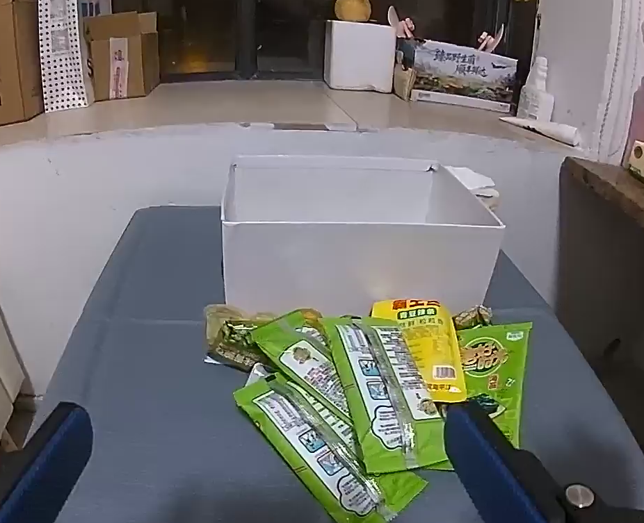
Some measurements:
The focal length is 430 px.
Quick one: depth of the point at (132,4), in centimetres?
96.6 centimetres
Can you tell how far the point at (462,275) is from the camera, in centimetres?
44.2 centimetres
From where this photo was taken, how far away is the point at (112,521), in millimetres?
237 millimetres
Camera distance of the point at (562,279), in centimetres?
97.5 centimetres
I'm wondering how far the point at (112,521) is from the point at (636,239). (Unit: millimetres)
1283 millimetres
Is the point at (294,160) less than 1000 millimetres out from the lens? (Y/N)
Y
